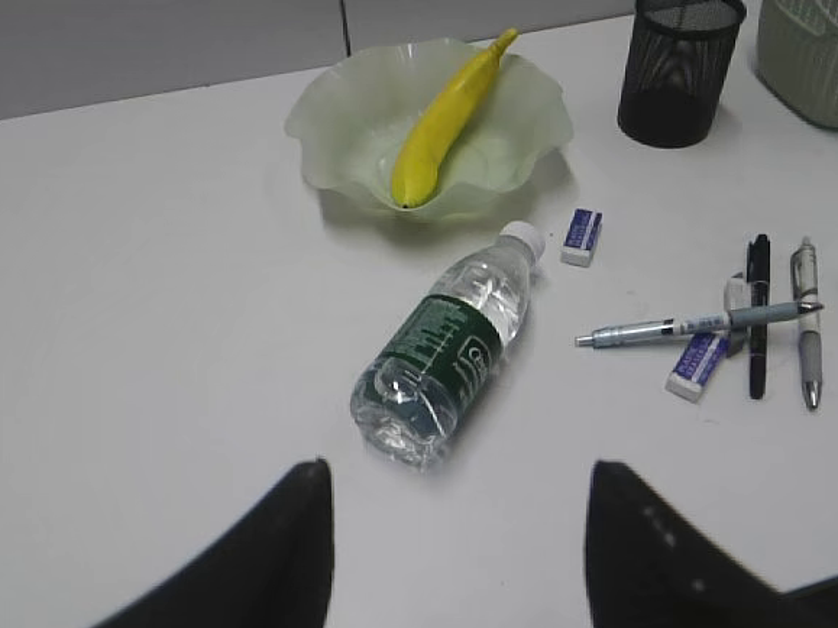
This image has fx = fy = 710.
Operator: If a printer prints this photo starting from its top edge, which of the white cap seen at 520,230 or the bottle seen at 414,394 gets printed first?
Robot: the white cap
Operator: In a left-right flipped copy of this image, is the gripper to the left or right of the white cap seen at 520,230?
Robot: right
